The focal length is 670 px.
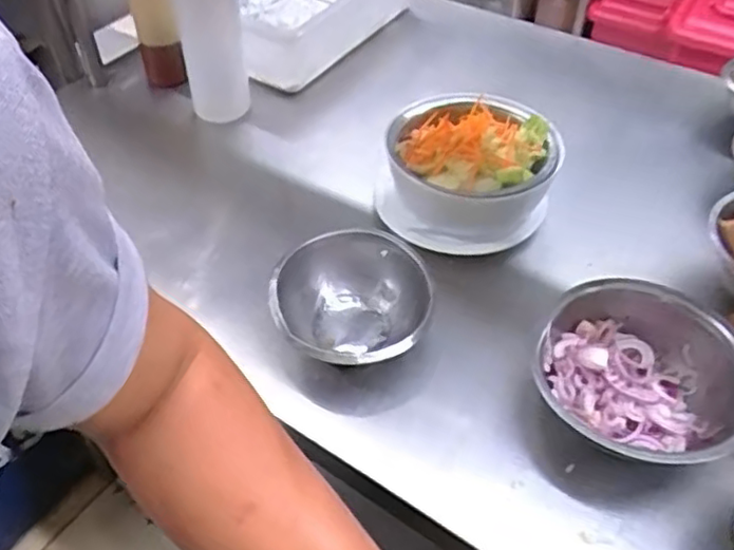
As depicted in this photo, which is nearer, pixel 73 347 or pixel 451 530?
pixel 73 347

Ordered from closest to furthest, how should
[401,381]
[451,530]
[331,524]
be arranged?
[331,524] → [451,530] → [401,381]

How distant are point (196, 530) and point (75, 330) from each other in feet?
0.520

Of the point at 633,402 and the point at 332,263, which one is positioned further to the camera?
the point at 332,263

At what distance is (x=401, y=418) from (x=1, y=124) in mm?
457

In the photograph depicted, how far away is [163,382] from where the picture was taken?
0.386 m

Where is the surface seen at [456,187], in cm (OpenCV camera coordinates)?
(8.9, -8.7, 67.6)

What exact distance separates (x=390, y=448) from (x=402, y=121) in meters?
0.355

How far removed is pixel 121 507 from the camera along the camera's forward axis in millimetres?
1379

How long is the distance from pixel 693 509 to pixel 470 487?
173mm

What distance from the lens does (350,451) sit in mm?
580

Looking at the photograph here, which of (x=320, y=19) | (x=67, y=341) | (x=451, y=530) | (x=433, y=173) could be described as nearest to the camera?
(x=67, y=341)

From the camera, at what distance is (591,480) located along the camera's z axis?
1.862 feet

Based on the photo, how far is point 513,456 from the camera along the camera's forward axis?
0.578m

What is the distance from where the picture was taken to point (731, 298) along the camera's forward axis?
0.671m

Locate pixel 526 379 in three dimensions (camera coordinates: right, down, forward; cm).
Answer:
(14.7, 9.6, 63.2)

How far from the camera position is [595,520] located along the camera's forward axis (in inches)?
21.31

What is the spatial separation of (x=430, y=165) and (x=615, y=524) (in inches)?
14.81

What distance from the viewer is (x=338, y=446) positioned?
583 mm

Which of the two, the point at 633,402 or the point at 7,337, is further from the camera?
the point at 633,402

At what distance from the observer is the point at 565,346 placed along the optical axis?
59.5 cm

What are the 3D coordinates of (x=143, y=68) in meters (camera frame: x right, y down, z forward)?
(-0.318, -0.294, 0.938)

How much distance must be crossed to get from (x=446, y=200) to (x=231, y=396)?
364 mm
